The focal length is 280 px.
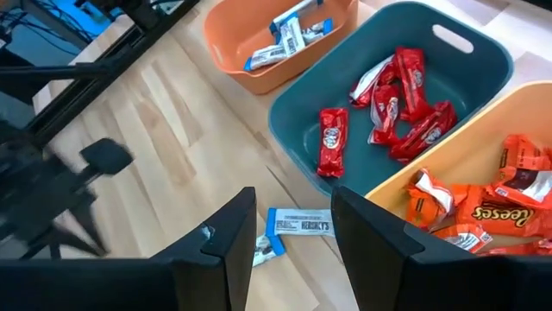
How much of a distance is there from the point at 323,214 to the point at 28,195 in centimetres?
27.7

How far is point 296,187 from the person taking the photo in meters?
0.349

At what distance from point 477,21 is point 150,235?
1.695 feet

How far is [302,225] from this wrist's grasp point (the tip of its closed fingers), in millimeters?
216

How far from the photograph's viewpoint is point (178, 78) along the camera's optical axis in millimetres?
509

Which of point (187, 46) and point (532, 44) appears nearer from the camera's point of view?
point (532, 44)

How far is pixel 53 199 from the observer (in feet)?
0.818

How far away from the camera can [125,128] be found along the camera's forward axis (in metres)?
0.516

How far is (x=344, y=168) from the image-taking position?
12.93 inches

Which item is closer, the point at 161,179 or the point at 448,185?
the point at 448,185

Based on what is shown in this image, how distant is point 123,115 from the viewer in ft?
1.745

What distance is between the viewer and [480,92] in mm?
272

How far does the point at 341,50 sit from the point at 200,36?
0.326 m

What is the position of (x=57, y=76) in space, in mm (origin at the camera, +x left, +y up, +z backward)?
(409, 146, -521)

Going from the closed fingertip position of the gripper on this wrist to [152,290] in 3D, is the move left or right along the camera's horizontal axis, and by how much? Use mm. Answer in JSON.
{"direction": "left", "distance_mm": 25}

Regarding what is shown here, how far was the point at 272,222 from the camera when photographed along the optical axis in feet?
1.097

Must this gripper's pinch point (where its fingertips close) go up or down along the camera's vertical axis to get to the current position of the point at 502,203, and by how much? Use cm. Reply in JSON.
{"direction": "down", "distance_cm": 2.5}

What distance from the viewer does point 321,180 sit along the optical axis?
0.997ft

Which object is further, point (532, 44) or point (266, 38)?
point (266, 38)

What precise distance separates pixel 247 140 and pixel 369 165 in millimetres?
172

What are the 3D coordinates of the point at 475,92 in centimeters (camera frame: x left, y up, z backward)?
(-20.4, 6.2, -28.1)

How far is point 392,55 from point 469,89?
0.301ft

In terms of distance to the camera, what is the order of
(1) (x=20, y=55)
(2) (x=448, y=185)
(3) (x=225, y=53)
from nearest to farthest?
(2) (x=448, y=185) → (3) (x=225, y=53) → (1) (x=20, y=55)

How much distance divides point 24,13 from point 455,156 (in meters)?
1.859

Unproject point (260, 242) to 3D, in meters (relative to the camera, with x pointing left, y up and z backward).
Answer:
(0.017, -0.104, -0.332)

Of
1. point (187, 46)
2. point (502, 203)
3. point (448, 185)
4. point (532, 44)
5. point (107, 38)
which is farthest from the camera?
point (107, 38)

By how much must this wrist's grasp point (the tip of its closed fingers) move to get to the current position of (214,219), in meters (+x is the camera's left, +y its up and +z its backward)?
(0.027, 0.001, 0.034)
